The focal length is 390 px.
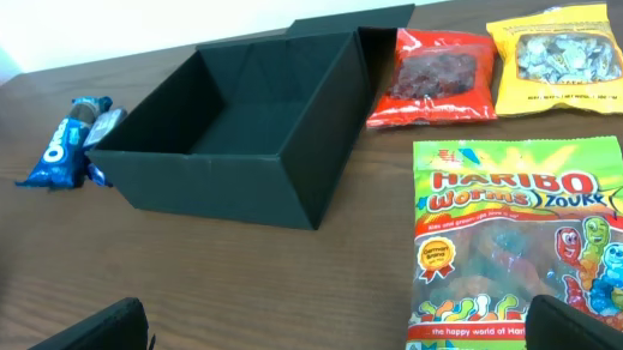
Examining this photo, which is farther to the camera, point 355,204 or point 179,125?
point 179,125

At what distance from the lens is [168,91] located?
397 millimetres

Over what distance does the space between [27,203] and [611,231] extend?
577mm

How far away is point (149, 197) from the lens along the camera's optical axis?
0.36 metres

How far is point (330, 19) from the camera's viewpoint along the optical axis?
620mm

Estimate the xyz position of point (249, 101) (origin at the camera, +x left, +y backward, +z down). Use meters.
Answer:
(0.072, -0.464, -0.086)

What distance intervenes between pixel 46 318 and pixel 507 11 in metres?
0.58

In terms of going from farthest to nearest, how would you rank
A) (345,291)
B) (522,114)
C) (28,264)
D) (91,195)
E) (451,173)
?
(91,195), (28,264), (522,114), (451,173), (345,291)

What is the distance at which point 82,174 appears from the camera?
0.48m

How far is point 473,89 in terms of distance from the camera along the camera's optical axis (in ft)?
1.09

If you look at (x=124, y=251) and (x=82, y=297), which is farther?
(x=124, y=251)

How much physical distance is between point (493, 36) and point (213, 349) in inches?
15.38

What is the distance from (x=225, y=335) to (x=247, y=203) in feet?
0.31

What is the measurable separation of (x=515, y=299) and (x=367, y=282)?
3.64 inches

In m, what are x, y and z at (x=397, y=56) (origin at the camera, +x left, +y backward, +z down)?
(-0.092, -0.412, -0.125)

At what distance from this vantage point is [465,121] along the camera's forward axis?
1.137 feet

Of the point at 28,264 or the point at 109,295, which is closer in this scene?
the point at 109,295

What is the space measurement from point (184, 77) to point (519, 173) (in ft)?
1.09

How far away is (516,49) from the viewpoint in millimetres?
353

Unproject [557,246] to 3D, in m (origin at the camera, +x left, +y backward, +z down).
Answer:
(-0.144, -0.219, 0.042)

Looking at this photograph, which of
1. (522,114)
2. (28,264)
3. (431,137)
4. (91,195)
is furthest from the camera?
(91,195)

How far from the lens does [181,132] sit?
41.5 centimetres

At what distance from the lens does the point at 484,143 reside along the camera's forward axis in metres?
0.30
